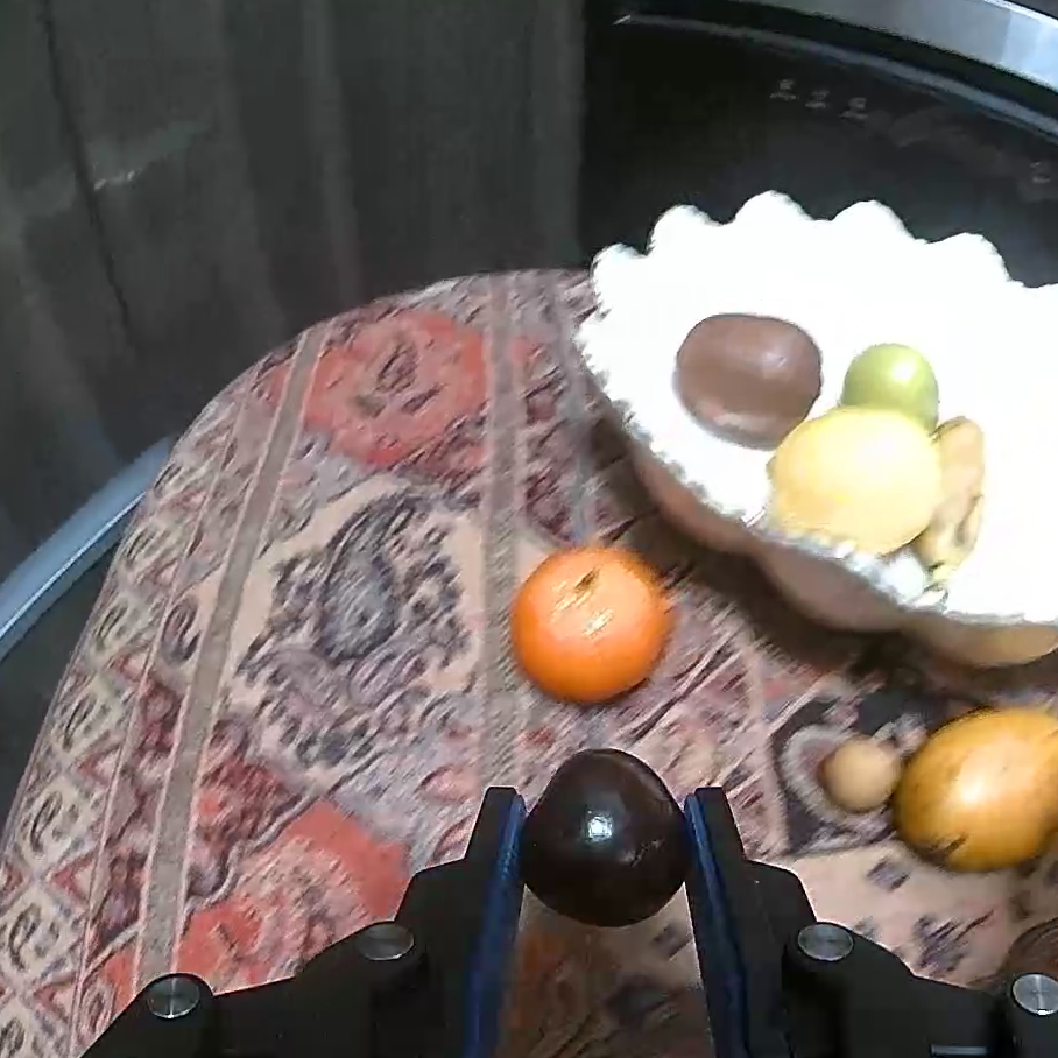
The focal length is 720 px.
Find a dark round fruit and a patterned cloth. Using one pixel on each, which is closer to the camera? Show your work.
Dark round fruit: at (604, 855), depth: about 10.9 cm
Patterned cloth: at (333, 582), depth: about 25.0 cm
Comparison: 10.9 < 25.0
Closer: dark round fruit
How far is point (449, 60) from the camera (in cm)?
39.7
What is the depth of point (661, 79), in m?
0.440
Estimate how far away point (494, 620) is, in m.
0.244
